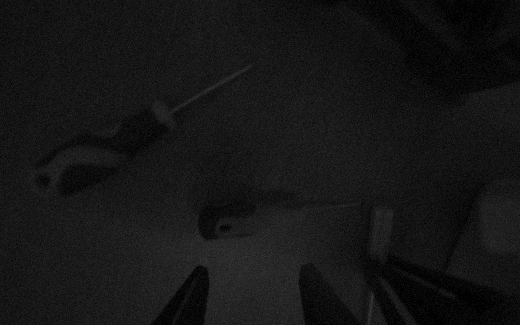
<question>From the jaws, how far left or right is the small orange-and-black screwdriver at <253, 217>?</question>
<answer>0.002 metres to the left</answer>
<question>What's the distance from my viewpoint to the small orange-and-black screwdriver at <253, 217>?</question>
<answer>approx. 0.128 metres</answer>
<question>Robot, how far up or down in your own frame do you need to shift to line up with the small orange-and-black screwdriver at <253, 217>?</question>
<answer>0.001 metres up</answer>
